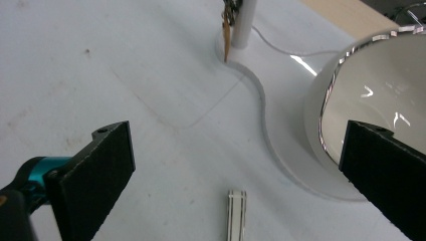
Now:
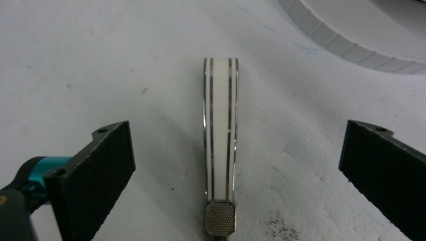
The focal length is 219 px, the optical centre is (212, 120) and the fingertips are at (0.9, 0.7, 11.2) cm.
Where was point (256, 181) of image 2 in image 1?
out of view
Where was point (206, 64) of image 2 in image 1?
[229, 192]
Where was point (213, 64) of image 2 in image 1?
[233, 192]
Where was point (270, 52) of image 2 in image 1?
[264, 184]
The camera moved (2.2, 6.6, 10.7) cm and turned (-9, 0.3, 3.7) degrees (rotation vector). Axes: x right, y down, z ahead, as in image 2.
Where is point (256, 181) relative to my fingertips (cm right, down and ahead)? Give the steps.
In image 1: out of view, so can't triangulate
Estimated depth ≈ 11.7 cm
Right of the camera = (x - centre x) × depth / focal length = (256 - 212) × 11.7 / 219 = 2.4 cm
Down from the camera = (y - centre y) × depth / focal length = (181 - 120) × 11.7 / 219 = 3.3 cm
Offset = (right, down, depth) - fingertips = (2.4, 3.3, 11.7) - (0.9, 0.7, 11.2) = (1.5, 2.6, 0.5) cm
Would the fingertips close on that exact spot? no
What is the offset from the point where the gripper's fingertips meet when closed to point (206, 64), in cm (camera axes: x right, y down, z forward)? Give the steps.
In image 1: (229, 192)
Lens distortion: small
Without the rotation = (229, 192) rotated by (9, -0.3, -3.7) degrees = (231, 154)
Parallax in y = 154 - 64 = 90 px
Pixels from centre = 154 - 120 = 34 px
Depth = (focal length × move down - pixels from centre × move ahead) / parallax = (219 × 6.6 - 34 × 10.7) / 90 = (1445.4 - 363.8) / 90 = 1081.6 / 90 = 12.0 cm
Right of the camera = (x - centre x) × depth / focal length = (206 - 212) × 12.0 / 219 = -0.3 cm
Down from the camera = (y - centre y) × depth / focal length = (64 - 120) × 12.0 / 219 = -3.1 cm
Offset = (right, down, depth) - fingertips = (-0.3, -3.1, 12.0) - (0.9, 0.7, 11.2) = (-1.2, -3.8, 0.8) cm
Would the fingertips close on that exact spot? no
